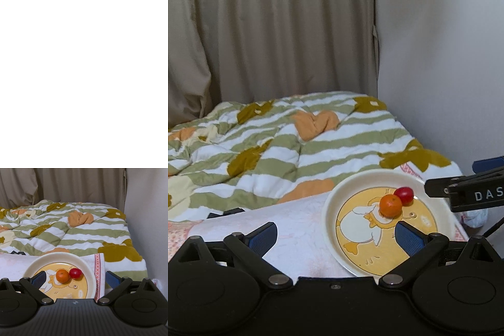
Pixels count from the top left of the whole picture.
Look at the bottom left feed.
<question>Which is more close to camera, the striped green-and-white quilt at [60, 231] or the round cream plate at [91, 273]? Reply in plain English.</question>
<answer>Should be the round cream plate.</answer>
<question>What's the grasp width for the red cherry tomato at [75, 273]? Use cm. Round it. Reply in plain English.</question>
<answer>About 3 cm, judging by the image.</answer>
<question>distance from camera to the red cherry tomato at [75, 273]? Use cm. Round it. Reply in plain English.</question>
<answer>Roughly 25 cm from the viewpoint.</answer>
